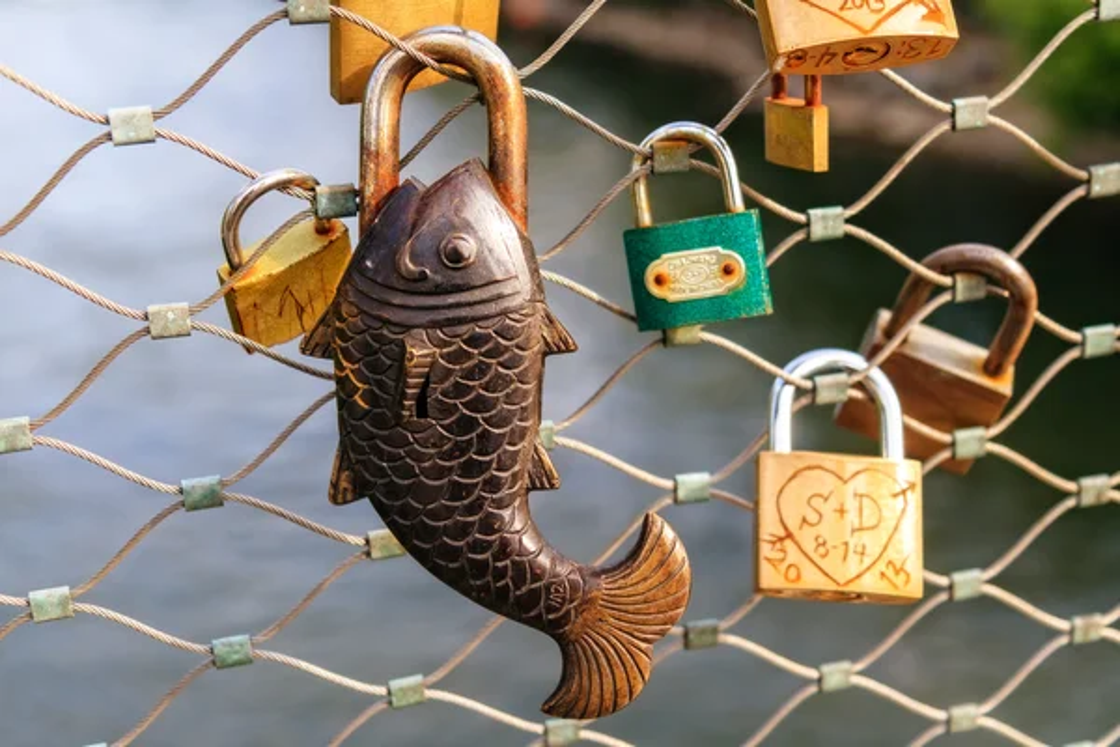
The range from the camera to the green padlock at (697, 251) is 57 cm.
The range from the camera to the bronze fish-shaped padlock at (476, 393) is 49 cm.
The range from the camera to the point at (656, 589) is 52 cm.
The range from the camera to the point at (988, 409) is 68 cm.
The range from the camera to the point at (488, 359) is 49 cm.
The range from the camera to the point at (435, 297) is 48 cm.
